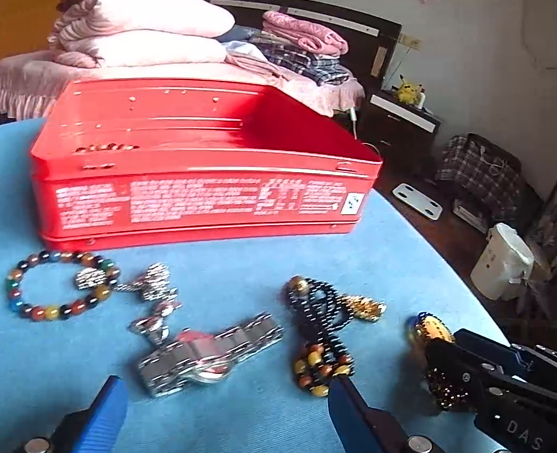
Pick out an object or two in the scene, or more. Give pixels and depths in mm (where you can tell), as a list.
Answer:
- coloured bead bracelet (56, 285)
- silver watch (201, 363): 131 mm
- open red tin (201, 183): 196 mm
- silver chain (155, 296)
- black bead necklace (322, 318)

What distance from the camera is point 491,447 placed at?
0.142 m

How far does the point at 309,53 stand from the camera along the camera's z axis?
1.640 m

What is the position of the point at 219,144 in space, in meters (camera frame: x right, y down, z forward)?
(-0.065, -0.096, 0.373)

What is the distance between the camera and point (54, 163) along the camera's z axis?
14.6 centimetres

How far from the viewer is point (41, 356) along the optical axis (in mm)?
121

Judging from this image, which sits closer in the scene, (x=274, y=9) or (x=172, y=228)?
(x=172, y=228)

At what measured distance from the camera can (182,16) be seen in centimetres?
106.6

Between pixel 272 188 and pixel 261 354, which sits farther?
pixel 272 188

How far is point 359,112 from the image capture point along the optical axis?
2.144m

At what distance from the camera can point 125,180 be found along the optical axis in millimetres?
172

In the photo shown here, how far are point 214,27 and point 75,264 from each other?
1400 millimetres

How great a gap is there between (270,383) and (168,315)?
65mm

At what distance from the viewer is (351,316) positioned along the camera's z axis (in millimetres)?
199

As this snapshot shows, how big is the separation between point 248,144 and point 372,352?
290mm

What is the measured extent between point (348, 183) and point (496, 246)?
1.331 meters

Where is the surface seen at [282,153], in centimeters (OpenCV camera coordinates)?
(0.3, -4.6, 20.8)

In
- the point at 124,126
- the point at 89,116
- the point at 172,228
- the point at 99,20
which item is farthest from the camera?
the point at 99,20
